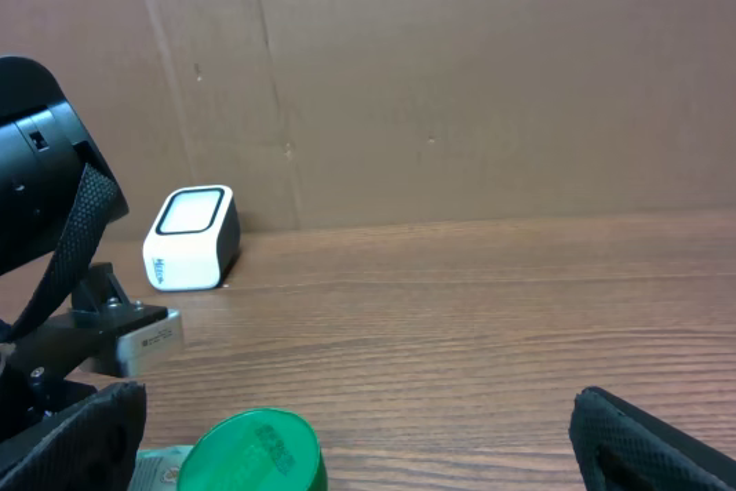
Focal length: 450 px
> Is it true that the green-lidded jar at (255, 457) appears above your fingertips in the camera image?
no
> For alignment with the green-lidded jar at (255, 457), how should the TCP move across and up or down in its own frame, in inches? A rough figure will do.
2 to the left, 4 down
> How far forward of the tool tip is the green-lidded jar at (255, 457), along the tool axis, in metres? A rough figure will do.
0.08
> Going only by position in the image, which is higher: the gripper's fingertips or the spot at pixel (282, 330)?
the spot at pixel (282, 330)
